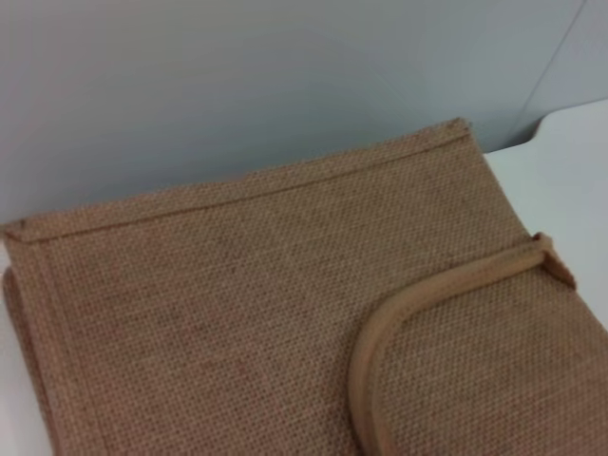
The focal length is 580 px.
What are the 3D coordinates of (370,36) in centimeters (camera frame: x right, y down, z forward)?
(3.9, -10.5, 31.6)

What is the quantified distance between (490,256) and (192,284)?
0.149 meters

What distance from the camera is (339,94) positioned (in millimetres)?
338

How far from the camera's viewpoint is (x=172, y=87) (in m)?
0.281

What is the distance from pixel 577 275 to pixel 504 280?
3.40 inches

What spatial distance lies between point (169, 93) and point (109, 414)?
15.1 cm

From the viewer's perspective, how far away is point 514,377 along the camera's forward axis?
0.265 metres

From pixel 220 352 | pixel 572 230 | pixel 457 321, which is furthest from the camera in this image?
pixel 572 230

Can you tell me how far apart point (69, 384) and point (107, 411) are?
18 millimetres

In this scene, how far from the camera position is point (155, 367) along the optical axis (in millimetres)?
231

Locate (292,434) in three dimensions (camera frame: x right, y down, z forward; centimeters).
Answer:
(-0.2, 7.9, 22.5)

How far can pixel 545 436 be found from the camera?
0.250 metres

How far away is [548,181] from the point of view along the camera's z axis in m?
0.406

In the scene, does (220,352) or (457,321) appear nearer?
(220,352)

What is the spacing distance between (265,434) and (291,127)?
18.1cm

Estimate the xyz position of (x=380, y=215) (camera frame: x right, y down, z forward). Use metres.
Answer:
(0.043, -0.008, 0.300)

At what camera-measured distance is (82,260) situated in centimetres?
24.9

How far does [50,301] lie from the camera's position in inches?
9.32

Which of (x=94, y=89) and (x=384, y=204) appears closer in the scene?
(x=94, y=89)

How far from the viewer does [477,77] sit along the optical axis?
0.390 metres

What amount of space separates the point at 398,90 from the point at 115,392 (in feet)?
0.795

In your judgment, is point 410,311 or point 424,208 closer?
point 410,311

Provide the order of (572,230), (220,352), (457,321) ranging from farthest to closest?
(572,230) > (457,321) > (220,352)
